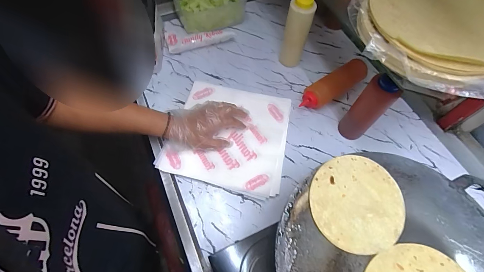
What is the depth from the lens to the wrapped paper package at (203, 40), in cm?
74.2
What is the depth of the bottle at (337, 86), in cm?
67.6
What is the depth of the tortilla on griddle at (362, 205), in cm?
42.4
